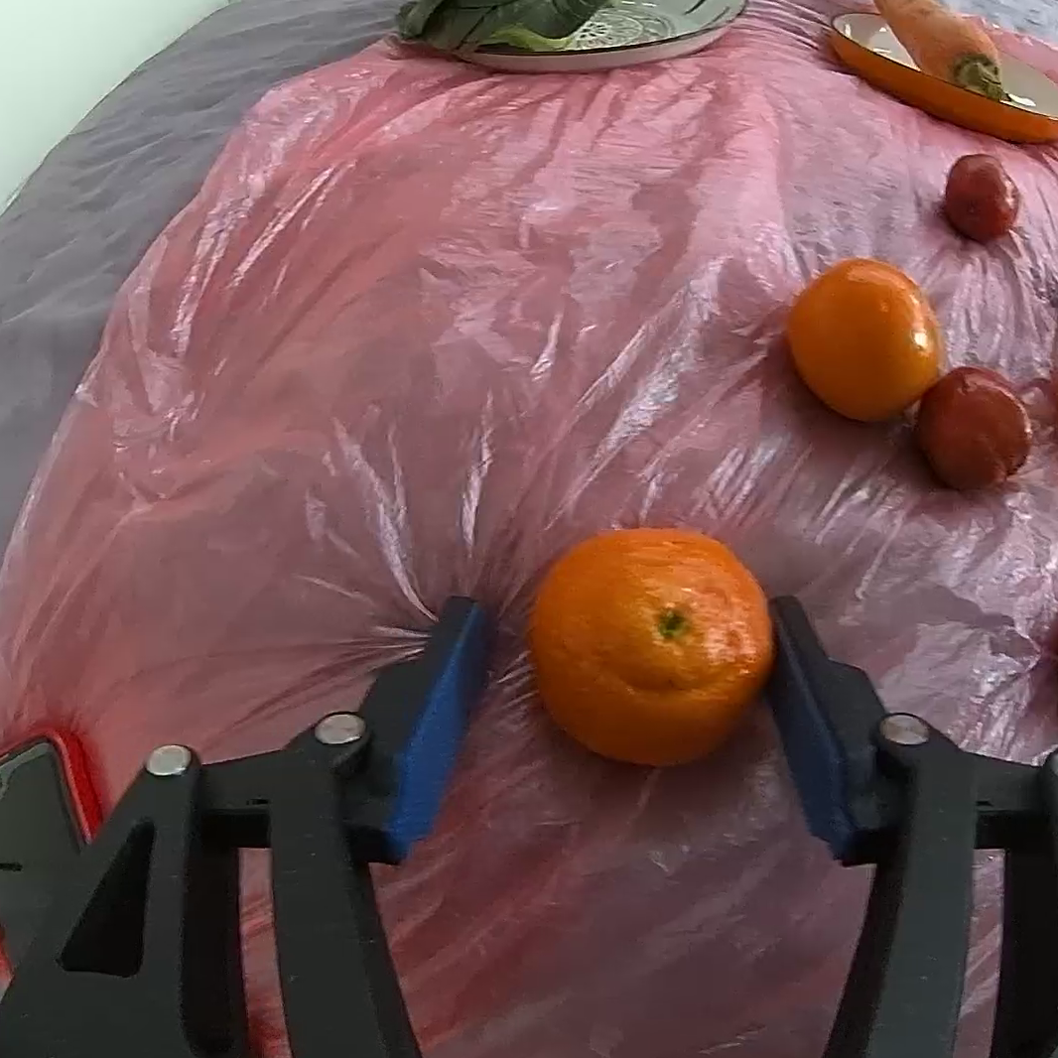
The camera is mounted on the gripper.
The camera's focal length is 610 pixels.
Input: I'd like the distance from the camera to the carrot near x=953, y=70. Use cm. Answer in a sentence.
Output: The distance between the lens and the carrot near x=953, y=70 is 24.9 cm.
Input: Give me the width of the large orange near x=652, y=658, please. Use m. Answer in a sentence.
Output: The true width of the large orange near x=652, y=658 is 0.040 m.
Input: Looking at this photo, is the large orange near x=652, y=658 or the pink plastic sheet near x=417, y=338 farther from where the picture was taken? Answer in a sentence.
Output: As for the large orange near x=652, y=658 and the pink plastic sheet near x=417, y=338, the farther away is the pink plastic sheet.
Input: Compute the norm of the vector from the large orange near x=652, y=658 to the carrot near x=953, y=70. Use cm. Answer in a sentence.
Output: The estimated distance from the carrot near x=953, y=70 to the large orange near x=652, y=658 is 34.3 cm.
